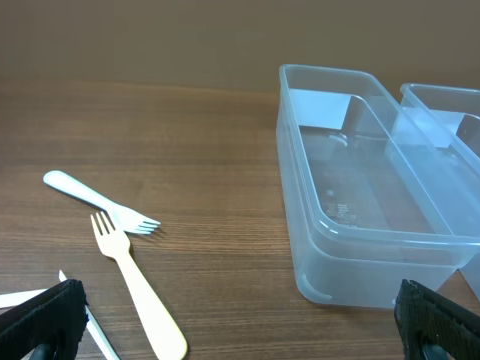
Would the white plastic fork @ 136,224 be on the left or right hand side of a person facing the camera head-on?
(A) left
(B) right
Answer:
(B)
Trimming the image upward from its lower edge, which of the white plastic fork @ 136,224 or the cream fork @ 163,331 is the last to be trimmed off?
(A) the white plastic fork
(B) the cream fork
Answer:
(A)
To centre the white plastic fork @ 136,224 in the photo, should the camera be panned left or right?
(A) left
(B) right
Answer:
(A)
